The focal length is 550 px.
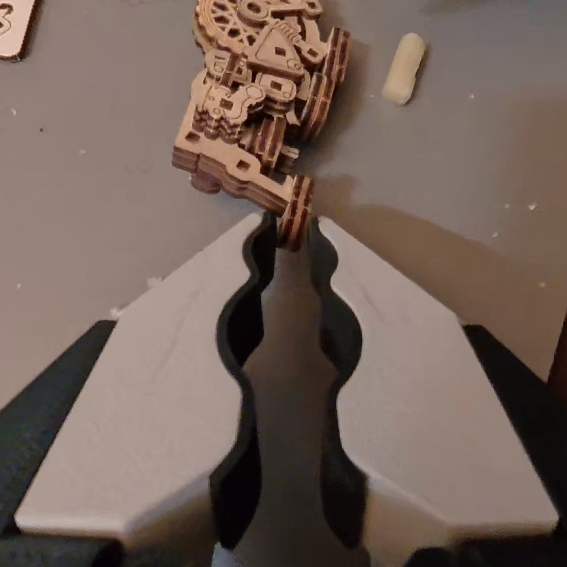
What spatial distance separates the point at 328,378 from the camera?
0.524ft

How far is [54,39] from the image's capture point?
0.181 meters

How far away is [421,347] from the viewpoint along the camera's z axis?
89mm

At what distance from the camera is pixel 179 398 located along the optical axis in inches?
3.20

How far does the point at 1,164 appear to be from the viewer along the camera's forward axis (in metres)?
0.166

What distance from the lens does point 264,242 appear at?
12.5cm

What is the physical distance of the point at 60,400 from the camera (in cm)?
8.1
